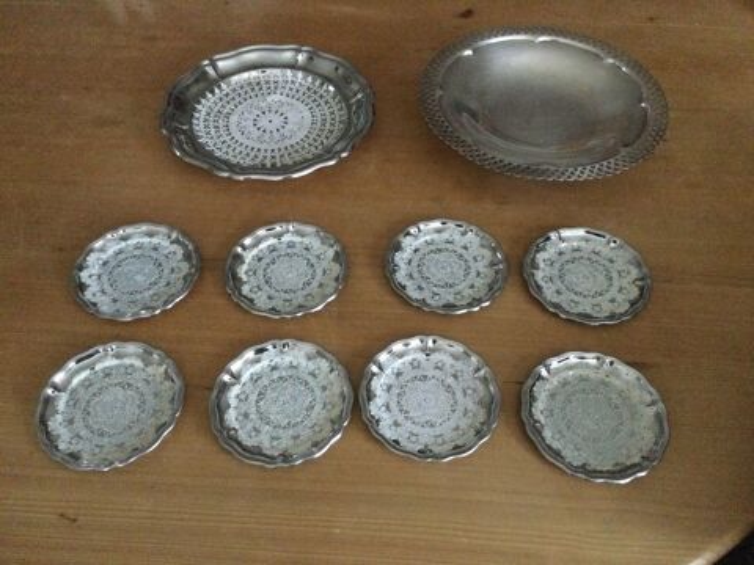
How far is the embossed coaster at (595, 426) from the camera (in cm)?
48.2
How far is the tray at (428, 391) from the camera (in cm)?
49.1
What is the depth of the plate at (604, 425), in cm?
48.2
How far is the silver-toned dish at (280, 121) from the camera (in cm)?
67.9
